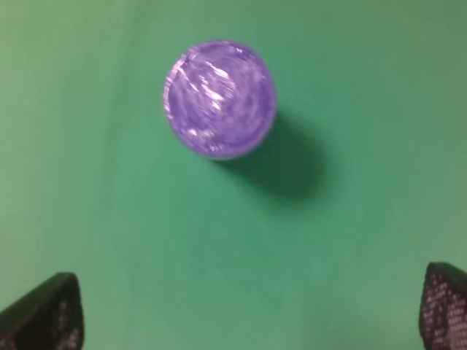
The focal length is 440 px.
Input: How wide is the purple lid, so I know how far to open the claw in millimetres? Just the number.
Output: 62
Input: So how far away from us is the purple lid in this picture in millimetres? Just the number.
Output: 244
